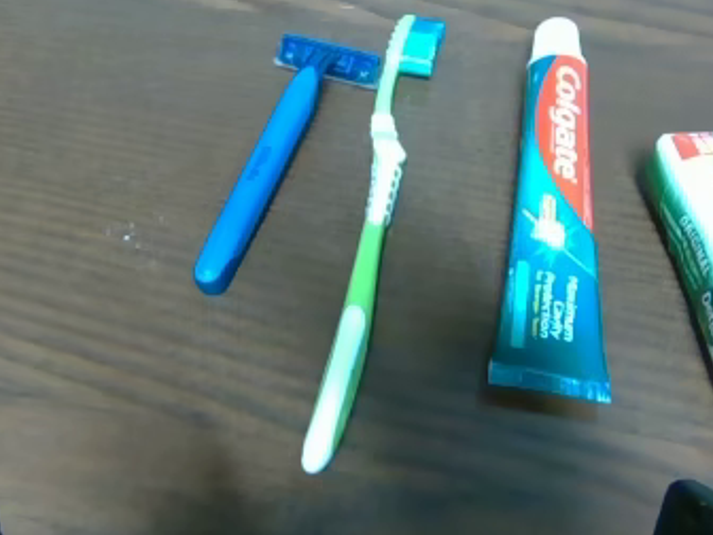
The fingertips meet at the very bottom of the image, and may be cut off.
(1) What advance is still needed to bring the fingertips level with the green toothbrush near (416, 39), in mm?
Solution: Approximately 209 mm.
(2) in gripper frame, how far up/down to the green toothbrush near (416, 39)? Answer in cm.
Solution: It's 3.8 cm up in the gripper's frame.
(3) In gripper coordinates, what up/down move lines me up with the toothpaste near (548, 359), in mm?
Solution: You'd move 35 mm down.
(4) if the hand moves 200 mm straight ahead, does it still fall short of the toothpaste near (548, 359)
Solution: no
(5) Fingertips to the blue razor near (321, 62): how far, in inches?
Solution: Close to 8.1 in.
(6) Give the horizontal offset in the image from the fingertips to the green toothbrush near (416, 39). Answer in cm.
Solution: Just about 4.2 cm to the right.
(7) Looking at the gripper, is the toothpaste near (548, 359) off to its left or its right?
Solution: Right, I think.
